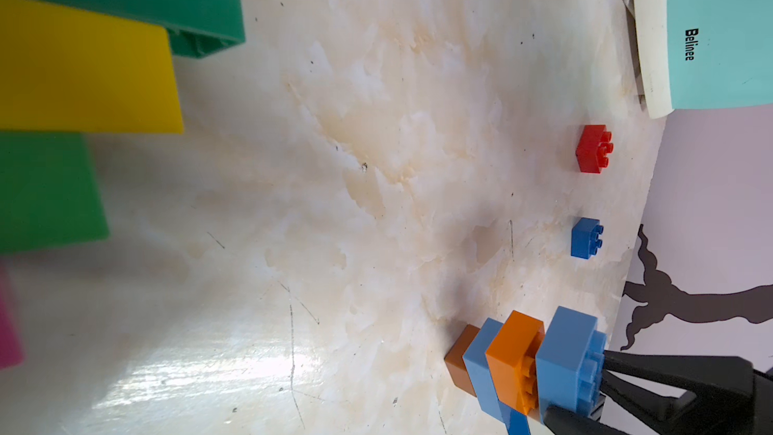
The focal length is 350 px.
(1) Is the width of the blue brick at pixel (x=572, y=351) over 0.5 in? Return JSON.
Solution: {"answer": true}
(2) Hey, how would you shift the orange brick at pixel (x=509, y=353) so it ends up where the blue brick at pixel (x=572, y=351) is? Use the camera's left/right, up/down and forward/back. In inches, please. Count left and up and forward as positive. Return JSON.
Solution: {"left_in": -0.9, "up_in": 0.2, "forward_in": -0.8}
